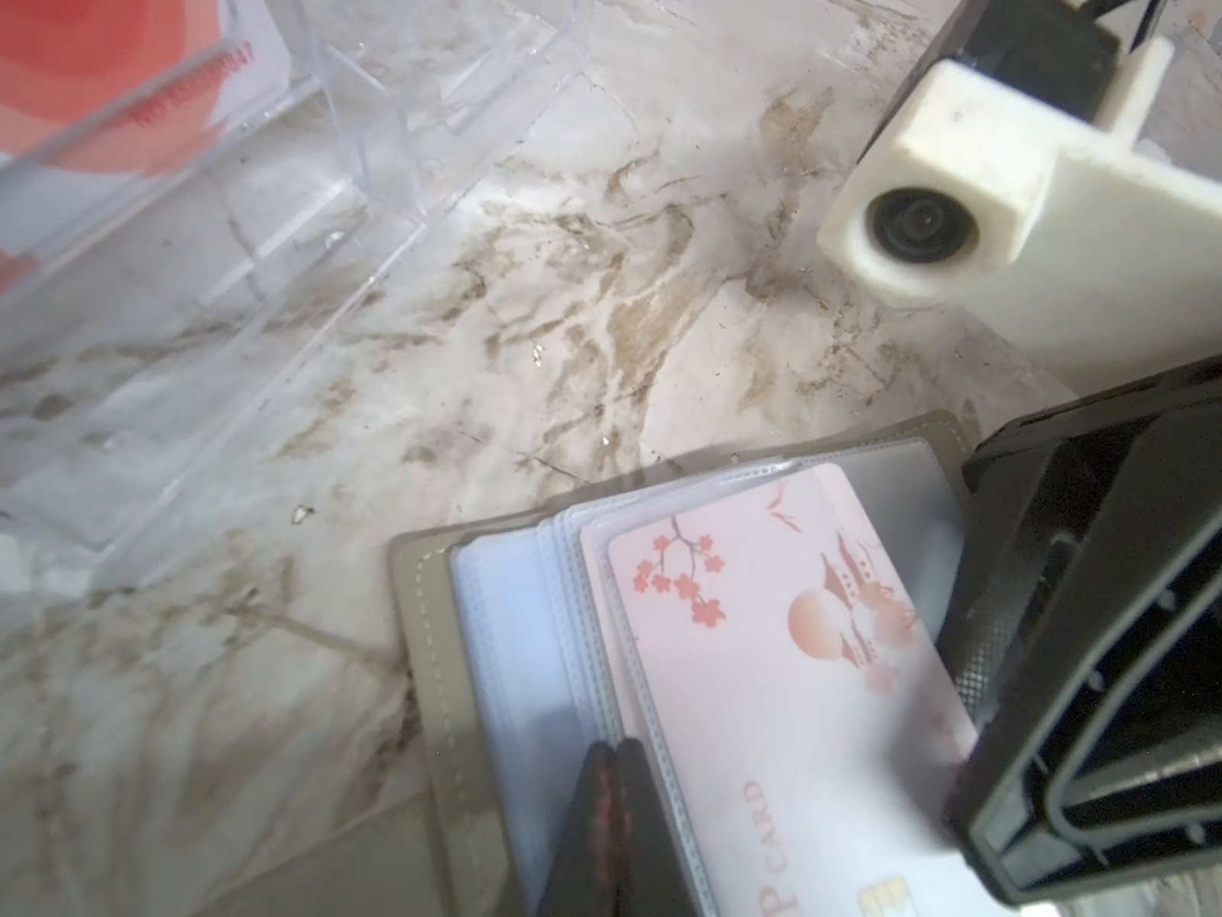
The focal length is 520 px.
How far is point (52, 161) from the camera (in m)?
0.080
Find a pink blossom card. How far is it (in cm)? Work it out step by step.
Position in the image: (814, 724)
Edge pixels: (672, 771), (947, 675)
Span in pixels = sqrt((947 - 672)**2 + (771 - 675)**2) = 291 px
Real span ~ 5.5 cm
Distance = focal length * real span / span in pixels = 520 * 5.5 / 291 = 9.8 cm
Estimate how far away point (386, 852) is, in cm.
8.8
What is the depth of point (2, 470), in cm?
9.0
